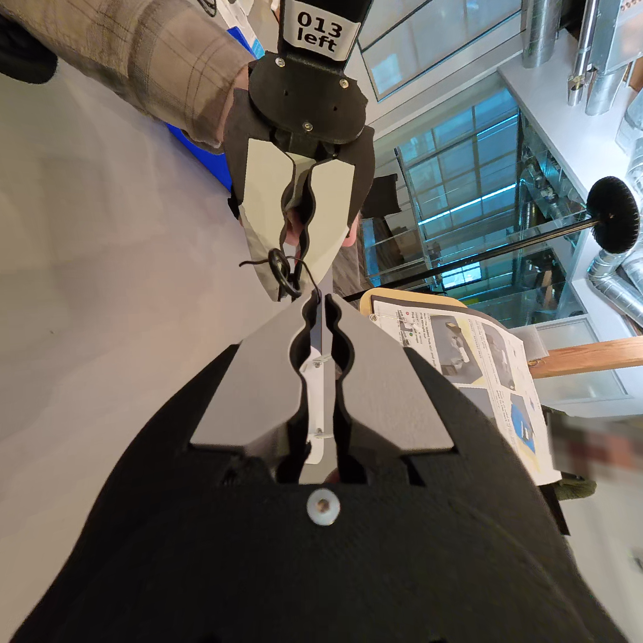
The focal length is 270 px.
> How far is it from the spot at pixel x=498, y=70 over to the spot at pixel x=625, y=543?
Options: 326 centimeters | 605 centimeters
605 centimeters
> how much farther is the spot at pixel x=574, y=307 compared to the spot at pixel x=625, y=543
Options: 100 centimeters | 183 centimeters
100 centimeters
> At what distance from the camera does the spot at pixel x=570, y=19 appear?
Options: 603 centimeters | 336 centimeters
336 centimeters
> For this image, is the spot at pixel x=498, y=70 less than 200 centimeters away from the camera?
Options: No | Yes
No
